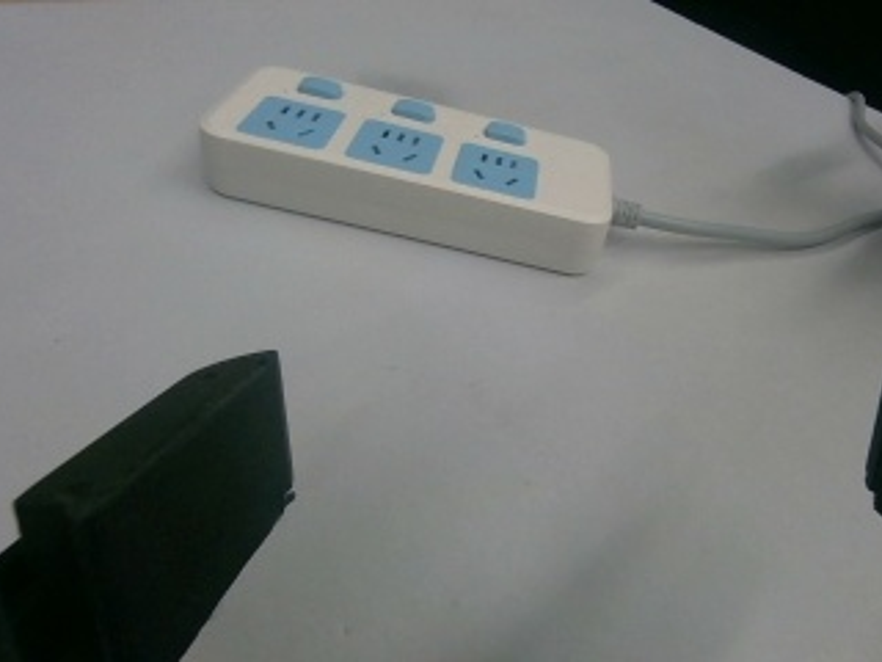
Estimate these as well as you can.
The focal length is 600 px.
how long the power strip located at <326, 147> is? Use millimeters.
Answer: Approximately 166 millimeters.
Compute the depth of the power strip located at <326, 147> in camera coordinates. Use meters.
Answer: I'd estimate 0.235 meters.
